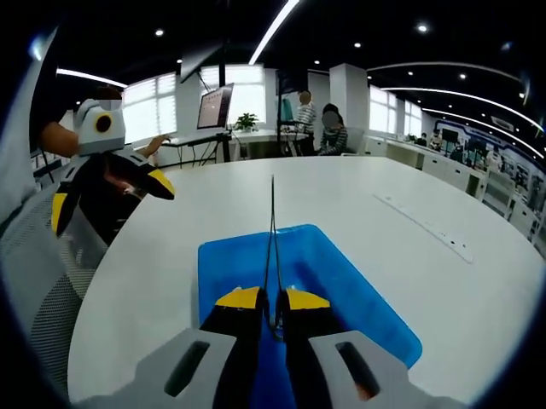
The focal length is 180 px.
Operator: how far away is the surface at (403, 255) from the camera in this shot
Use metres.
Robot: ~0.204 metres
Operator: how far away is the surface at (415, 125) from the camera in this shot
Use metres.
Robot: ~4.448 metres
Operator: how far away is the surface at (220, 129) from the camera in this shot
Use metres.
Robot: ~0.768 metres
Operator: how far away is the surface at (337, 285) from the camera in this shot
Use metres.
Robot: ~0.145 metres
